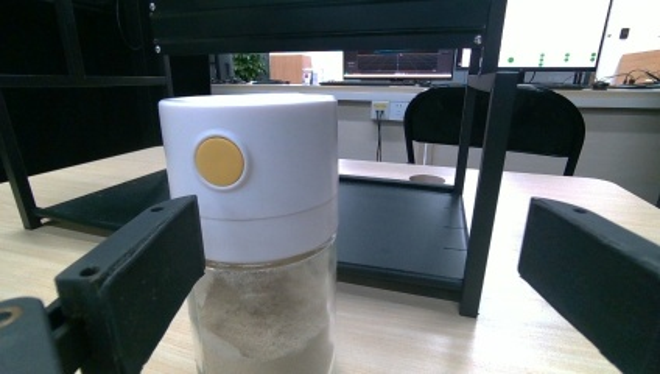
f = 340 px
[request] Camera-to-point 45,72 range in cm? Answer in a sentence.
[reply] The depth is 121.2 cm.
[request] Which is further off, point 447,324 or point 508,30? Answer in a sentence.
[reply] My answer is point 508,30.
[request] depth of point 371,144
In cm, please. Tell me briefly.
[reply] Roughly 166.9 cm.
